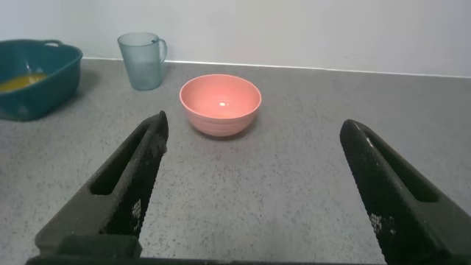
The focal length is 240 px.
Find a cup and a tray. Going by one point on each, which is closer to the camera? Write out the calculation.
Cup: pixel (143, 60), depth ≈ 51.0 cm
Tray: pixel (59, 81), depth ≈ 45.3 cm
Depths: 45.3 < 51.0
Closer to the camera: tray
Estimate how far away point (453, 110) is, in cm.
59.5
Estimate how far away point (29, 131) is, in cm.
43.3
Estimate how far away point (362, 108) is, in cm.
57.1
